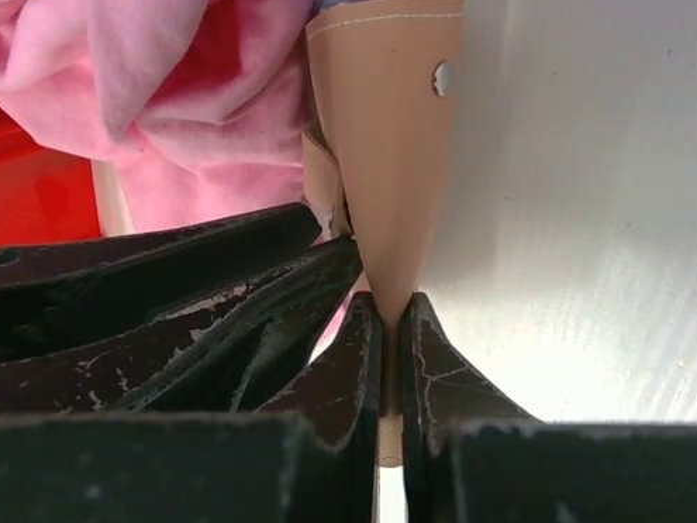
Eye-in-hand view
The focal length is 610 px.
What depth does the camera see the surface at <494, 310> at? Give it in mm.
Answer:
180 millimetres
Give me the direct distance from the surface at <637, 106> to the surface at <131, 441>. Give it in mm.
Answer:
126 millimetres
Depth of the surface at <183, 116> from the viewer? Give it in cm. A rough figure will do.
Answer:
17 centimetres
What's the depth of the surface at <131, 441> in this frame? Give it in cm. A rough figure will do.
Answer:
3 centimetres
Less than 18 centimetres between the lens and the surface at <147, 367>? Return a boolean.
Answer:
True
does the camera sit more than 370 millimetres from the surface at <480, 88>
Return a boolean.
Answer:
False
